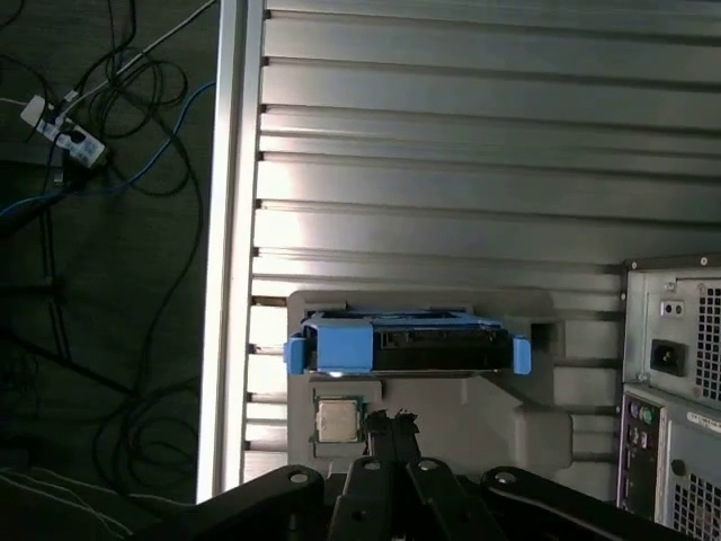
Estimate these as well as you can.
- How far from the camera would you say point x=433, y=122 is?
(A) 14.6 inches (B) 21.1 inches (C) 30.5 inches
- (A)
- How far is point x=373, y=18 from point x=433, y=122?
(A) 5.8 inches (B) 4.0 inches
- (B)
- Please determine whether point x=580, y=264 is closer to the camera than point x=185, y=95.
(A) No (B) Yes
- (B)
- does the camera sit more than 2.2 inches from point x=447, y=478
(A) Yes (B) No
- (A)
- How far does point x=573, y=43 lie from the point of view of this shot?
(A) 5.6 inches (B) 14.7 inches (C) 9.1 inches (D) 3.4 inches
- (B)
